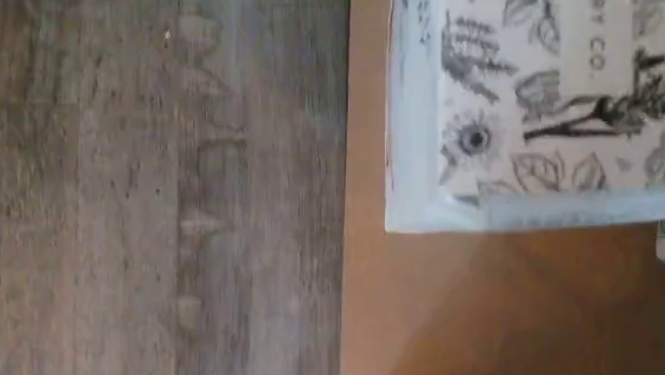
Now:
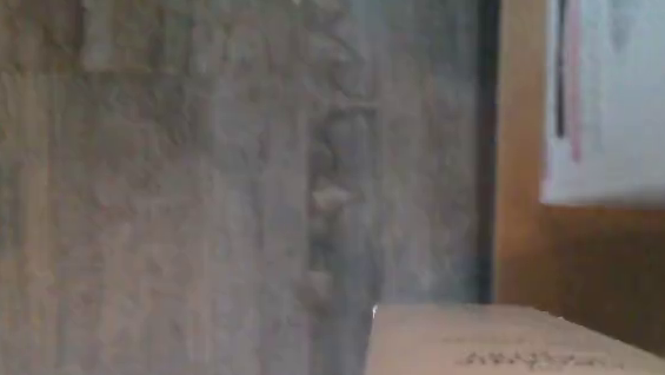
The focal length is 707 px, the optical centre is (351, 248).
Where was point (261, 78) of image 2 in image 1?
[131, 108]
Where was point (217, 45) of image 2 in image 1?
[87, 76]
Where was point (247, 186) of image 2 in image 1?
[115, 213]
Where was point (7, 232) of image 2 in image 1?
out of view
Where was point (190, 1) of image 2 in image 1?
[61, 34]
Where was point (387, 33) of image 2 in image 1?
[255, 69]
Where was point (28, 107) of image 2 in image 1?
out of view
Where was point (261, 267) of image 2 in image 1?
[127, 293]
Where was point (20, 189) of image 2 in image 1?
out of view
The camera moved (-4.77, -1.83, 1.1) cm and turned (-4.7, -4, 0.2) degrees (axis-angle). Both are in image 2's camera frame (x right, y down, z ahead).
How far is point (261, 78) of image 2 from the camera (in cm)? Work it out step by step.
Match in image 1: (131, 108)
Lens distortion: small
With the camera's turn undone = (131, 108) rotated by (4.7, 4, -0.2) degrees = (180, 51)
Disparity in x = 180 − 261 = -81 px
Pixels from centre = 180 − 351 = -171 px
Depth = (focal length × move right − pixels from centre × move ahead) ÷ disparity = (707 × (-4.77) − (-171) × 1.1) ÷ (-81) = (-3372.39 − (-188.1)) ÷ (-81) = -3184.29 ÷ (-81) = 39.3 cm
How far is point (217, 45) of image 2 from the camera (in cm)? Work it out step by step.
Match in image 1: (87, 76)
Lens distortion: small
With the camera's turn undone = (87, 76) rotated by (4.7, 4, -0.2) degrees = (136, 19)
Disparity in x = 136 − 217 = -81 px
Pixels from centre = 136 − 351 = -215 px
Depth = (focal length × move right − pixels from centre × move ahead) ÷ disparity = (707 × (-4.77) − (-215) × 1.1) ÷ (-81) = (-3372.39 − (-236.5)) ÷ (-81) = -3135.89 ÷ (-81) = 38.7 cm
